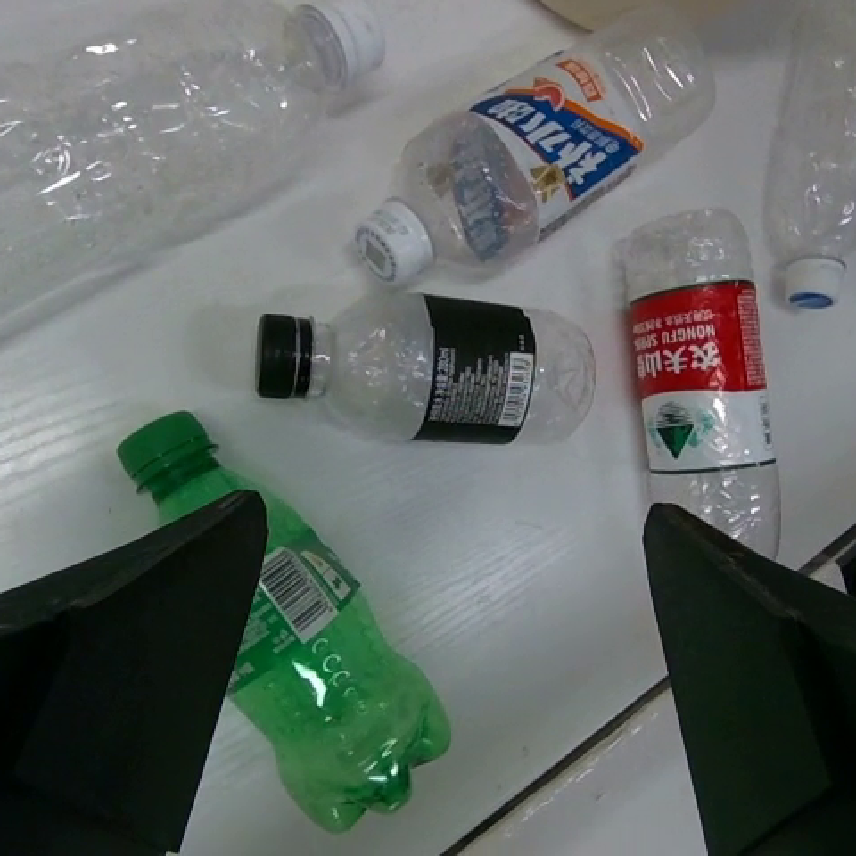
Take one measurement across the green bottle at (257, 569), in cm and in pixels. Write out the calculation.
True span ≈ 15.7 cm
Edges: (165, 416), (399, 806)
Apparent span = √((399 − 165)² + (806 − 416)²) = 455 px
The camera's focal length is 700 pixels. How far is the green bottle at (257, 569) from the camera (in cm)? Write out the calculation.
Depth = focal length × true span / apparent span = 700 × 15.7 / 455 = 24.2 cm
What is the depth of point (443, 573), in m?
0.320
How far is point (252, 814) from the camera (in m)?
0.274
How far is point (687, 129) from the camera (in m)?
0.336
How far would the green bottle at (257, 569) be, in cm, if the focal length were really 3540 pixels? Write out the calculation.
Depth = focal length × true span / apparent span = 3540 × 15.7 / 455 = 122.1 cm
